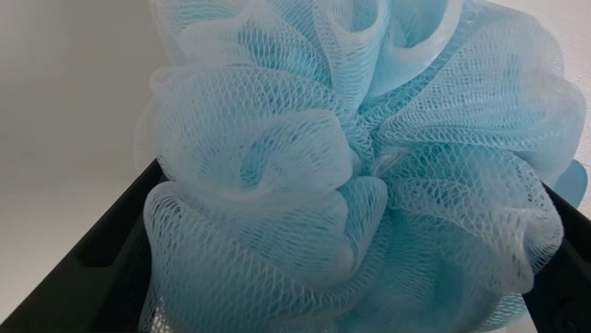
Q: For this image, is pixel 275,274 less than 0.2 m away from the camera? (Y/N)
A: Y
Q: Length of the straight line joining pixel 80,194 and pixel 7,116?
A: 48 mm or so.
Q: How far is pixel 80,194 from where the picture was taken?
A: Maybe 181 mm.
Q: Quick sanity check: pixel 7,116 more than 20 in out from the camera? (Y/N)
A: N
